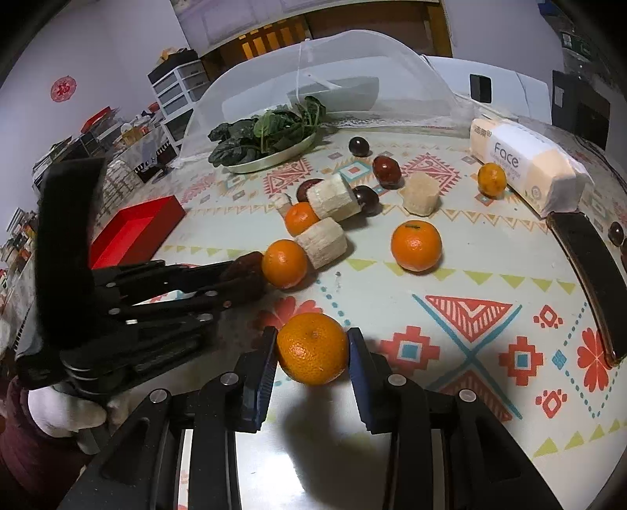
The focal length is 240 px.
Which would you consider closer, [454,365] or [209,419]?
[209,419]

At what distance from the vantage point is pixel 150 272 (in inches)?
5.98

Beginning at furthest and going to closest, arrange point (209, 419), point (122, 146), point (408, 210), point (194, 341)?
point (122, 146)
point (408, 210)
point (194, 341)
point (209, 419)

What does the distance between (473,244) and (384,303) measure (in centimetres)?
9.2

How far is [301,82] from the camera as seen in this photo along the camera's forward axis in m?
0.34

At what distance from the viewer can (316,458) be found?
0.10 metres

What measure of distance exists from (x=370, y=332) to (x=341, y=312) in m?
0.02

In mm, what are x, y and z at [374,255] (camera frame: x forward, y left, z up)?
(180, -49, 12)

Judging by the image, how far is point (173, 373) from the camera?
0.16 meters

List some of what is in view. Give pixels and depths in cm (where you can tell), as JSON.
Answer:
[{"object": "tissue pack", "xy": [525, 165]}, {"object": "orange tangerine", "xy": [312, 348], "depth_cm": 10.2}, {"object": "long dark tray", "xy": [592, 271]}]

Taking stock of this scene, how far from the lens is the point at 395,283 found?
15.9 cm

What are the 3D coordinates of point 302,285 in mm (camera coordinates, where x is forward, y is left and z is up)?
(180, 5, -11)

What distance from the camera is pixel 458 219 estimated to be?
0.18m

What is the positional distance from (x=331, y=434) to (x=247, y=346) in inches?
3.23

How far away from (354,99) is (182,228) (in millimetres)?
333

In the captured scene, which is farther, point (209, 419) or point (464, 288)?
point (464, 288)

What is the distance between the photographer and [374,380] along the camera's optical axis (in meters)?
0.08

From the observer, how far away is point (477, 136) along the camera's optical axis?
0.20 metres
